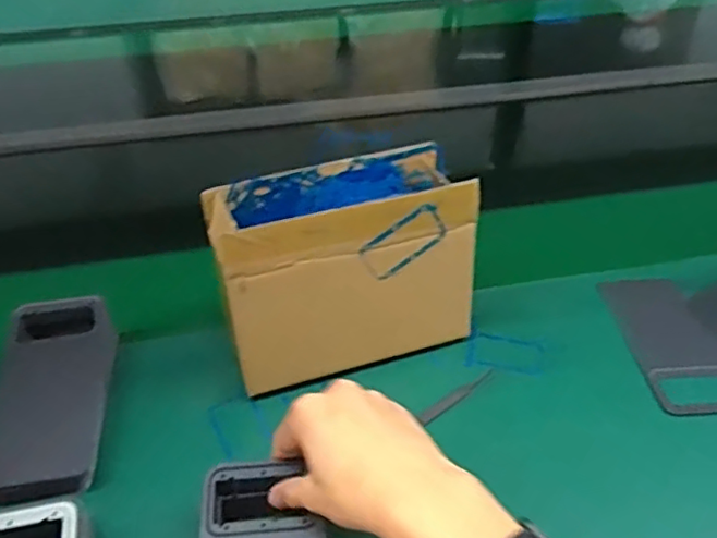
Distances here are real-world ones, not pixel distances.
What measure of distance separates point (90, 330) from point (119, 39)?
3.611 ft

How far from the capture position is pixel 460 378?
54.0 cm

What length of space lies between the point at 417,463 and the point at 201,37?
7.810ft

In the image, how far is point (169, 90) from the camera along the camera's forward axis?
2.611m

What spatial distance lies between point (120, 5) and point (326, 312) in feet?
5.470

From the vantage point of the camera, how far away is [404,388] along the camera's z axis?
1.728 ft

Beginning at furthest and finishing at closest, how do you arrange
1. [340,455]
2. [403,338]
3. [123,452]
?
[403,338] → [123,452] → [340,455]

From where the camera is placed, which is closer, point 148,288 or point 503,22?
point 148,288

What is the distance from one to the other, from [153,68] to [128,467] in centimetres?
230.8

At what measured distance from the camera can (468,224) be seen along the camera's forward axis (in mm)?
505

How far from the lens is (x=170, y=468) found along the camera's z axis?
1.591 ft

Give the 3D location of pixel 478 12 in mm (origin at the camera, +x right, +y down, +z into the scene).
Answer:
(255, -544, 1415)

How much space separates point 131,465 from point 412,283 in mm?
245

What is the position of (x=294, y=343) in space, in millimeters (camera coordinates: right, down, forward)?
(-49, 57, 512)

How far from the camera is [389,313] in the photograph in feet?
1.709

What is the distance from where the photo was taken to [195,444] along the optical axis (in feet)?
1.638

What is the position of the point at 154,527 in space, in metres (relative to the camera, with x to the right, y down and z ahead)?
(-0.139, 0.176, 0.455)

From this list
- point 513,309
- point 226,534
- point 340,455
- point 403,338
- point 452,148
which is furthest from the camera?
point 452,148

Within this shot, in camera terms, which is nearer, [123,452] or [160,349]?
[123,452]

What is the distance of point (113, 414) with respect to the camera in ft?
1.657

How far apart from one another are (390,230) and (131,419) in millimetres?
243

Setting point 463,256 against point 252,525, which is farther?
point 463,256

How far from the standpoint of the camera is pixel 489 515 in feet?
1.053
